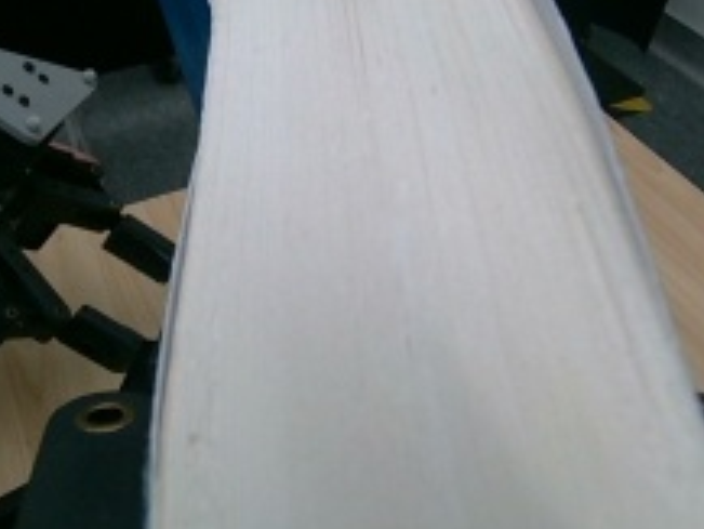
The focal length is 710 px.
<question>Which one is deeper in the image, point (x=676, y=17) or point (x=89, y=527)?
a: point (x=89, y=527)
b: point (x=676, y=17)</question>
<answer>b</answer>
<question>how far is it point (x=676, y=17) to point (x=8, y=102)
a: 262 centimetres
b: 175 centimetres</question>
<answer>b</answer>
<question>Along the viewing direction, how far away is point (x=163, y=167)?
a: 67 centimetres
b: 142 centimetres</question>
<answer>b</answer>
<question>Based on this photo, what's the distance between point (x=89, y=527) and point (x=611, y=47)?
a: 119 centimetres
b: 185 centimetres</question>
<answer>b</answer>
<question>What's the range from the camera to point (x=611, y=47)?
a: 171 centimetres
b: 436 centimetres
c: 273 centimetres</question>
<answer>a</answer>
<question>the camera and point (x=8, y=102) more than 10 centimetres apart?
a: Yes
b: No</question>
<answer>a</answer>
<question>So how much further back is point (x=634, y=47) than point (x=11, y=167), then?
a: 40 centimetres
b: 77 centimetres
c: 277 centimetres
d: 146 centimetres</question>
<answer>d</answer>
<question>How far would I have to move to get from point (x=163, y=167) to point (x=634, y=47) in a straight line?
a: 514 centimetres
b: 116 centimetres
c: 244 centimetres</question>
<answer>b</answer>
